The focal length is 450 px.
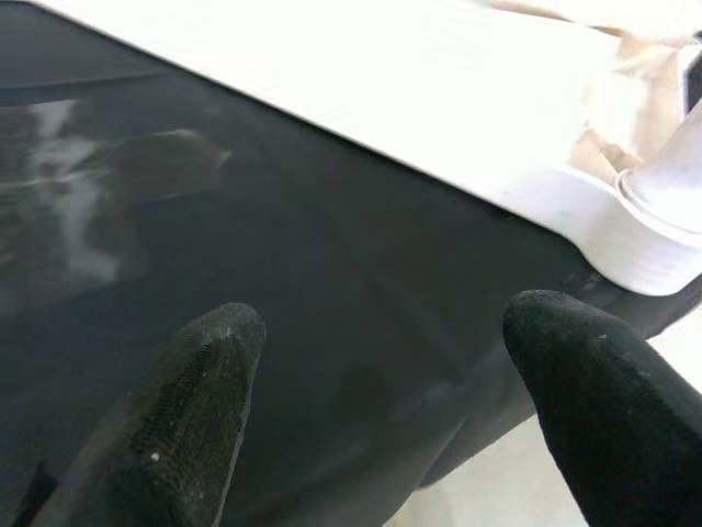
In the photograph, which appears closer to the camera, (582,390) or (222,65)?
(582,390)

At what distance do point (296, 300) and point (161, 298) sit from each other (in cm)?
6.1

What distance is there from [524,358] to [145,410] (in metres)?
0.071

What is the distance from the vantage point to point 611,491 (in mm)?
67

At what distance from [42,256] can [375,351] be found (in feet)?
0.530

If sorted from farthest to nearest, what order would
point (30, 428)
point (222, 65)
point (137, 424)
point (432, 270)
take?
point (222, 65), point (432, 270), point (30, 428), point (137, 424)

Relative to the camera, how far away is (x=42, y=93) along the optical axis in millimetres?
292

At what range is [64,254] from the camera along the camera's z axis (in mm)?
211

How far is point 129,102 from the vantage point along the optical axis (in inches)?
11.75

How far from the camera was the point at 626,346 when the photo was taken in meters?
0.070

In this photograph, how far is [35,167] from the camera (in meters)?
0.247

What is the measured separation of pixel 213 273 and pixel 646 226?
0.208 m

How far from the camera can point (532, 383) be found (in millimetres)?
89

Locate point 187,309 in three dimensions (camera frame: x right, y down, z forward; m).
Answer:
(-0.075, 0.021, 0.200)

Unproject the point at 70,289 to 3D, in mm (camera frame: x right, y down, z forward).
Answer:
(-127, 12, 198)

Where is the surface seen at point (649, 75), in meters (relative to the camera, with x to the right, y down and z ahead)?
(0.243, -0.154, 0.366)

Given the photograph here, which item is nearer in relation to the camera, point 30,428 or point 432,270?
point 30,428

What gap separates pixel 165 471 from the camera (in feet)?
0.194

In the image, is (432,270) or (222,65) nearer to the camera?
(432,270)

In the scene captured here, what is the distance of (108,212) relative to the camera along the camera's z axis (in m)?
0.232

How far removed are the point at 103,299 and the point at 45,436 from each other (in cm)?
6.0

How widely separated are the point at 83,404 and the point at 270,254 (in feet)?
0.337

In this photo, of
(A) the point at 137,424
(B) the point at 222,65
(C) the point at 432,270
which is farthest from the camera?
(B) the point at 222,65
